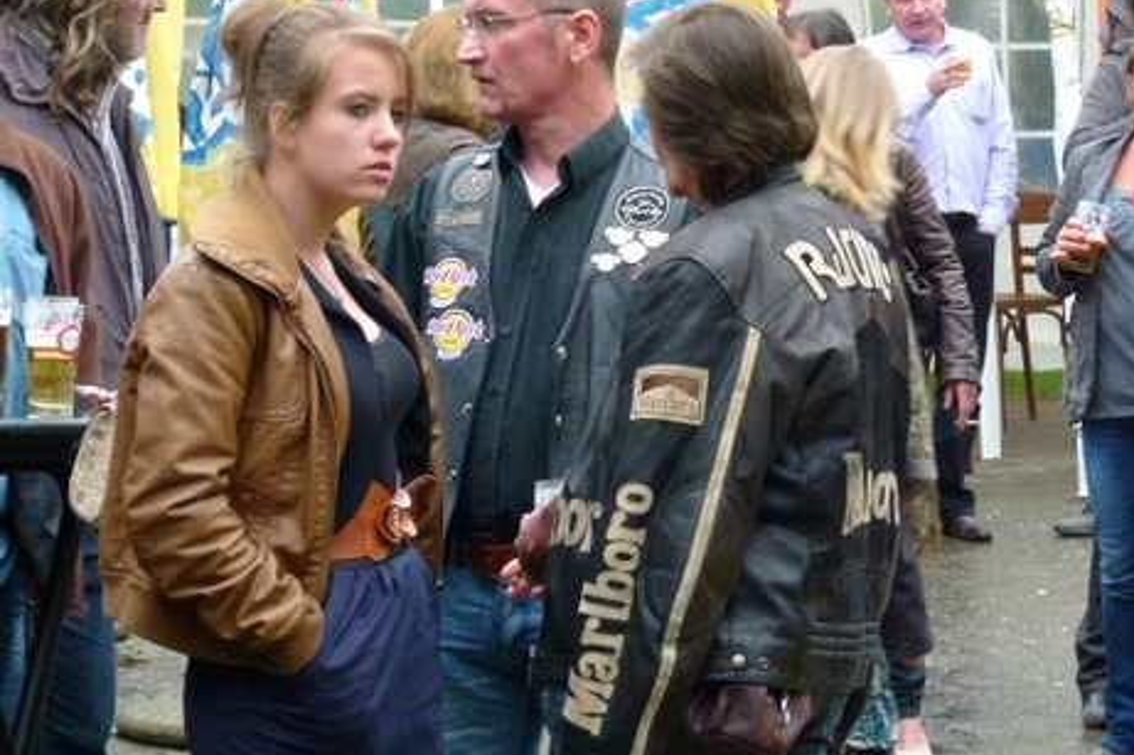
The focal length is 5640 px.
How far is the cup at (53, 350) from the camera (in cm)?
701.7
